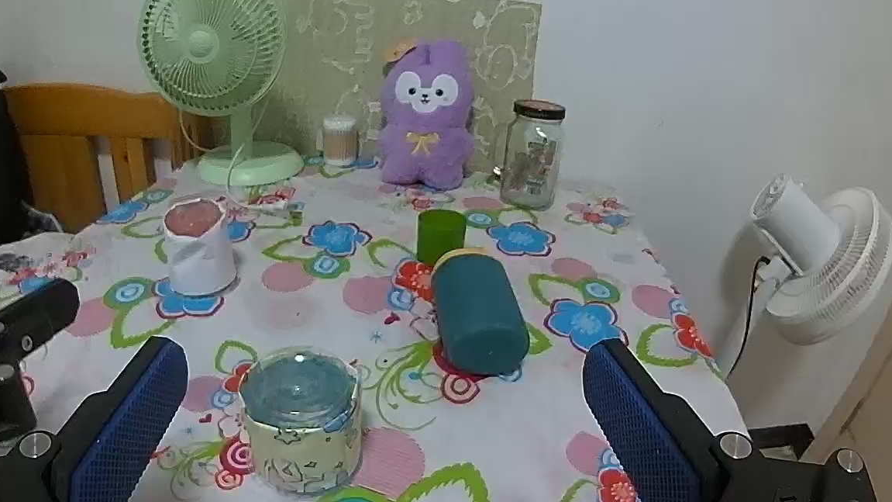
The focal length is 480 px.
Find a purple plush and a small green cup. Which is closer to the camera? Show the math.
Purple plush: pixel (425, 115), depth ≈ 66.7 cm
Small green cup: pixel (440, 236), depth ≈ 47.8 cm
Comparison: 47.8 < 66.7
Closer to the camera: small green cup
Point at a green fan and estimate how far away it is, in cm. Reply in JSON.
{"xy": [214, 65], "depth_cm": 57.5}
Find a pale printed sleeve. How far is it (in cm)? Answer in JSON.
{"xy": [301, 458], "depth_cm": 22.2}
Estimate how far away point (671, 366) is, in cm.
33.9
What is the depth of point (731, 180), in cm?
69.6
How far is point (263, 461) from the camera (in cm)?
23.0
